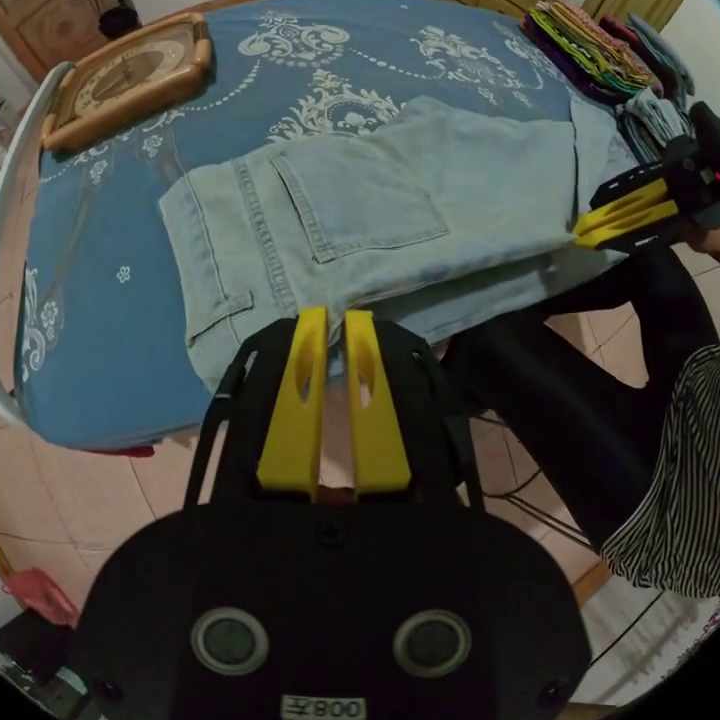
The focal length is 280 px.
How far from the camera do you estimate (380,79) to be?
0.388 m

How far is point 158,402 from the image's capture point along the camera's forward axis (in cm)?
31.9

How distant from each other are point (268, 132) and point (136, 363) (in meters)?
0.427

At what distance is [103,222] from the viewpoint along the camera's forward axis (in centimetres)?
30.0

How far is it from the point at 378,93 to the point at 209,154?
348 millimetres

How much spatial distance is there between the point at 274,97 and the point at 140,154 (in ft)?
0.897

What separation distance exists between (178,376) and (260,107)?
1.588 ft

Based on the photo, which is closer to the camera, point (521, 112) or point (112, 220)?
point (112, 220)

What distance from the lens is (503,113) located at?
0.433 metres

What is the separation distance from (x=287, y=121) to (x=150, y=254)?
1.063 ft

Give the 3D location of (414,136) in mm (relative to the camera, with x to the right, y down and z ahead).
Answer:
(97, -352, 354)

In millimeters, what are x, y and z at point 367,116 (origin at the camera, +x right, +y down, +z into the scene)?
(24, -433, 382)

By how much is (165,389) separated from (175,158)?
0.382 metres

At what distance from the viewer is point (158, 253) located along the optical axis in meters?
0.320

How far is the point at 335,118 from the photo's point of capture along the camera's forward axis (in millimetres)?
373

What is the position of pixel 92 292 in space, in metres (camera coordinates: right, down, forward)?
(-0.412, -0.091, 0.298)

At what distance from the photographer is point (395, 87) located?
1.289 feet

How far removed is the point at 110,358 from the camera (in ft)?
0.999

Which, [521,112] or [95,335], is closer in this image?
[95,335]

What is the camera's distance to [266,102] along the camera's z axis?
0.352 meters

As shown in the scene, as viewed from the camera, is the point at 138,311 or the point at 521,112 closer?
the point at 138,311
